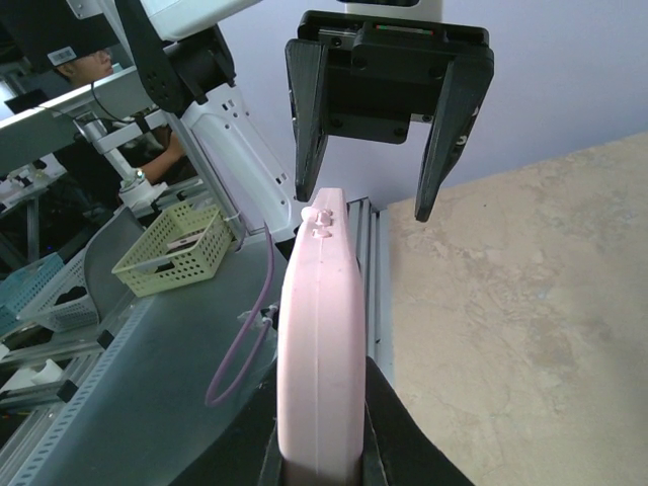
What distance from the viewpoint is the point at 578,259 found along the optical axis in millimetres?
486

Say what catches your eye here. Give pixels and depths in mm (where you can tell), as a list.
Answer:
- case (319, 344): 60 mm
- green basket (172, 249)

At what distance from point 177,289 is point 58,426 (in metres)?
0.31

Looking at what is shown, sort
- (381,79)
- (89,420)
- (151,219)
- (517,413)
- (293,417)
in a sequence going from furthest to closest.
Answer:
1. (151,219)
2. (89,420)
3. (517,413)
4. (381,79)
5. (293,417)

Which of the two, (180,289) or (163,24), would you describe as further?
(180,289)

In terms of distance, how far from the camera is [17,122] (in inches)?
28.87

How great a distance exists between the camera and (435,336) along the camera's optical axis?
47.7 centimetres

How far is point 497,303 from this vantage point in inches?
18.94

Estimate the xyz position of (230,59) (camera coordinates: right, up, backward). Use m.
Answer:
(-0.110, 0.213, -0.463)

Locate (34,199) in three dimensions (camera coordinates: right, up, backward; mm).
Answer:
(-2494, 353, -3379)

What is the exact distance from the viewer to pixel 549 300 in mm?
455

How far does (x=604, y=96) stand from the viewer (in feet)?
2.21

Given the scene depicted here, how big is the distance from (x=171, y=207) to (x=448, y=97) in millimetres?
991

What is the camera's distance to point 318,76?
7.64 inches

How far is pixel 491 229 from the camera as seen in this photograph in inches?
23.62

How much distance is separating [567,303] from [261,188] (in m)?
0.38

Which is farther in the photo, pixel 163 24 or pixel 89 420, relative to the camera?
pixel 89 420

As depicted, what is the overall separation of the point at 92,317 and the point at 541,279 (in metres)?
1.01
